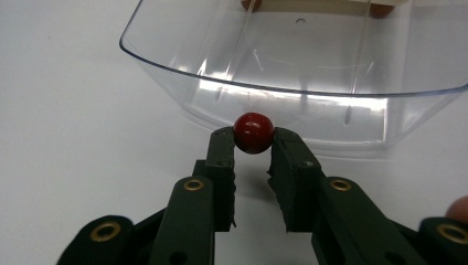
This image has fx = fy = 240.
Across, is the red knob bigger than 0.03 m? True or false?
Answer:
False
